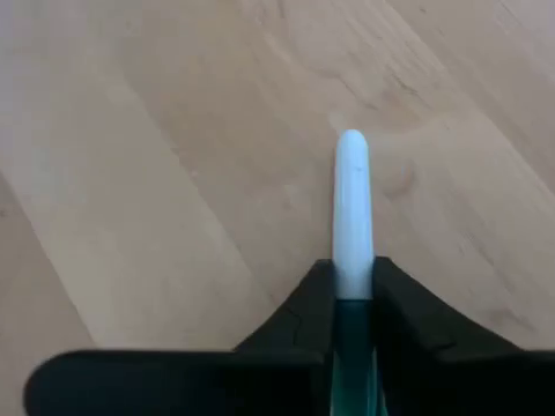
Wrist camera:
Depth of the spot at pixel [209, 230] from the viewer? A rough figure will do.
72 mm

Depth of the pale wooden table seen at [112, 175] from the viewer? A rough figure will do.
73 mm

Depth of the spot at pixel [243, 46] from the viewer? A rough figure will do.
76 mm

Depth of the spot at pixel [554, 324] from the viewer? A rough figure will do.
68 mm

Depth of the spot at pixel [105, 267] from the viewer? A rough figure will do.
71 mm

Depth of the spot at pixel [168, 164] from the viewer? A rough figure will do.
74 mm

